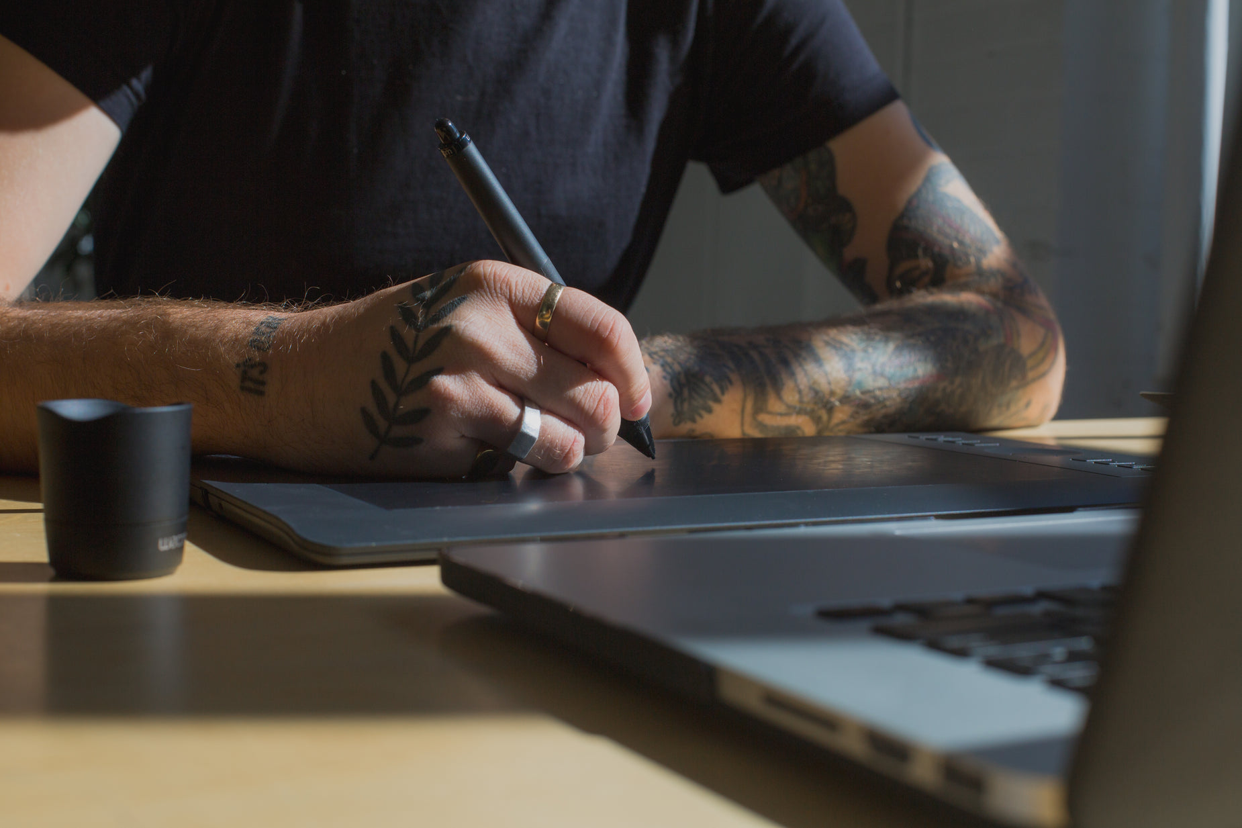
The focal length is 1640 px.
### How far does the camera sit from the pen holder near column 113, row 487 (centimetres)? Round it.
60

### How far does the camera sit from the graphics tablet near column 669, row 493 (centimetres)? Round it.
72

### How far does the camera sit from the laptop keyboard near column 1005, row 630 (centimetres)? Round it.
45

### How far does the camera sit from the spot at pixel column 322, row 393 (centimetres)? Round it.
83

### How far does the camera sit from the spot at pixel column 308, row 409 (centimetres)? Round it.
83

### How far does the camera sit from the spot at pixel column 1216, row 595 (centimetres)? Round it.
38

